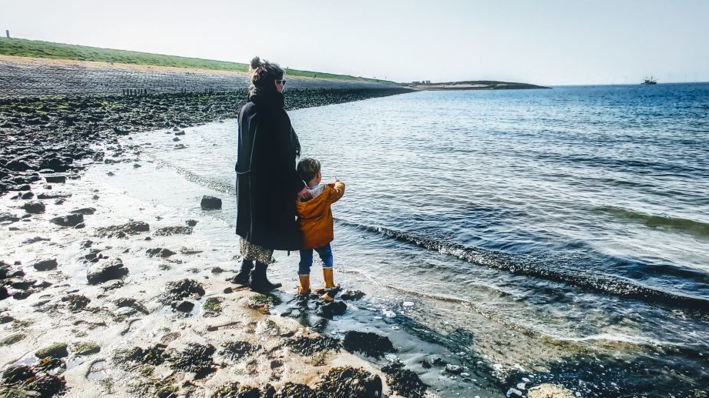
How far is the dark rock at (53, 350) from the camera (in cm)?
427.3
